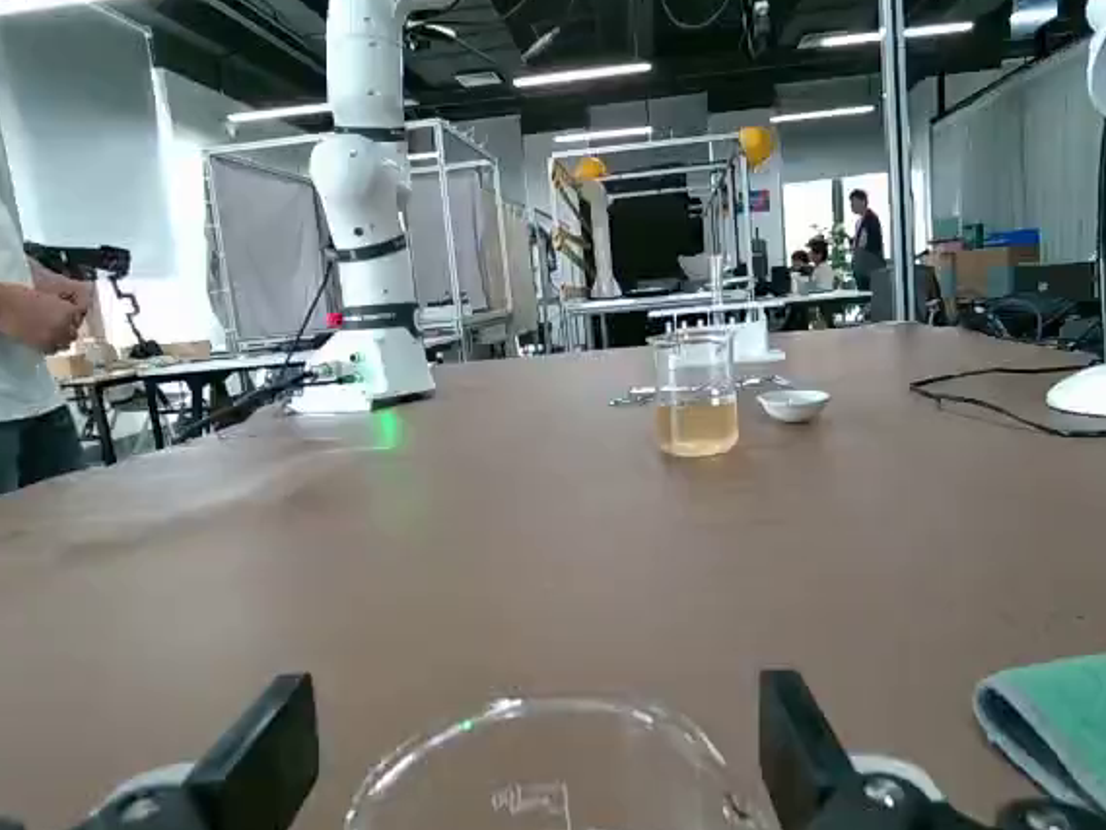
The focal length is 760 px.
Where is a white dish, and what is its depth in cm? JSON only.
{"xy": [784, 405], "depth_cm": 72.2}
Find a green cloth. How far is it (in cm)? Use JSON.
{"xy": [1103, 727], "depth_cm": 21.4}
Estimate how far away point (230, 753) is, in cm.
12.6
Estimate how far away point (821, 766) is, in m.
0.117
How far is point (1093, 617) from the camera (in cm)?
30.2
